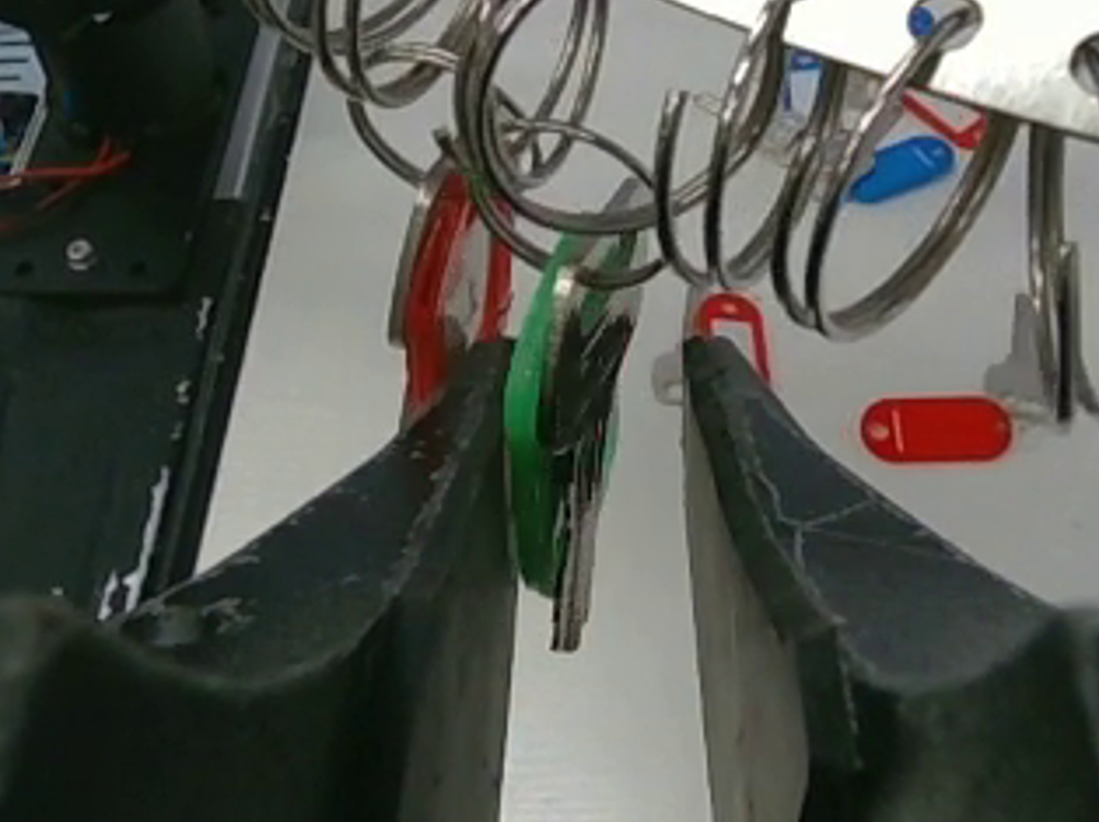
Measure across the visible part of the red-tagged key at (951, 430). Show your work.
True span ≈ 4.8 cm
Edges: (862, 430), (1013, 430)
Span in pixels = 1013 − 862 = 151 px
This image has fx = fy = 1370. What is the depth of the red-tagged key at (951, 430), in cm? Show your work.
Distance from the camera = focal length × true span / span in pixels = 1370 × 4.8 / 151 = 43.5 cm
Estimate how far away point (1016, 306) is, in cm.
47.5
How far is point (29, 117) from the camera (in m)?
0.537
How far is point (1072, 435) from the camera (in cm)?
44.1
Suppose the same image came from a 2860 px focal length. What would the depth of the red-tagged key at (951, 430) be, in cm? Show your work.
Distance from the camera = focal length × true span / span in pixels = 2860 × 4.8 / 151 = 90.9 cm
